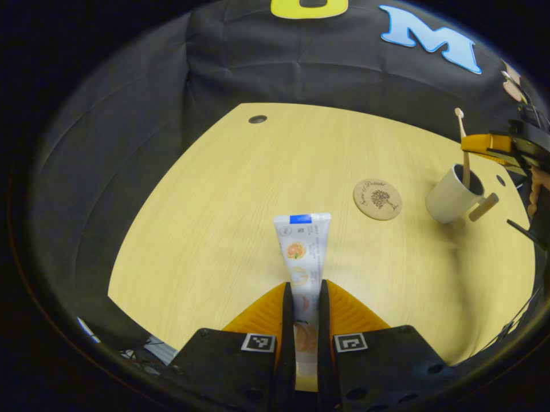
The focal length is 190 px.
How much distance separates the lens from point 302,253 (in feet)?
0.370

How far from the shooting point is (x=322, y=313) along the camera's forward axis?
90 mm

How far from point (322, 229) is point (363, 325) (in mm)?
71

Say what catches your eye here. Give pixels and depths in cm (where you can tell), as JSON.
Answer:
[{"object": "white toothpaste tube", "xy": [301, 245], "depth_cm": 11.2}, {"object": "round cork coaster", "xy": [377, 199]}, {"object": "light wooden table", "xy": [237, 206]}, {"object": "beige toothbrush", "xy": [466, 169]}, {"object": "white cup", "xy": [451, 197], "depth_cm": 17.1}]

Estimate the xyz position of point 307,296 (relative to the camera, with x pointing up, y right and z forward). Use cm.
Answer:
(-7.1, 2.0, 11.2)

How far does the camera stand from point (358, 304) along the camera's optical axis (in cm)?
9.4

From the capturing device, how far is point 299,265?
114 millimetres

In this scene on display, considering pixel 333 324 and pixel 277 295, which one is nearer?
pixel 333 324

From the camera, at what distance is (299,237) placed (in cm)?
11.2

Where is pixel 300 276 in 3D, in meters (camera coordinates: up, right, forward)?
(-0.054, 0.016, 0.114)

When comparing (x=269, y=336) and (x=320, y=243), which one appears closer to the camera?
(x=269, y=336)

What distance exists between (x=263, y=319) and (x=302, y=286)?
0.127 feet

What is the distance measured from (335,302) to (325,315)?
0.056 feet

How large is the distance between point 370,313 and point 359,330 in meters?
0.019

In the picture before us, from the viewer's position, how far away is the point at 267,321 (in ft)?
0.279

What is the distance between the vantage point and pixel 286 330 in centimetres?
7.6

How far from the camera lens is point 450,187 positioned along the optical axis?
0.173 meters
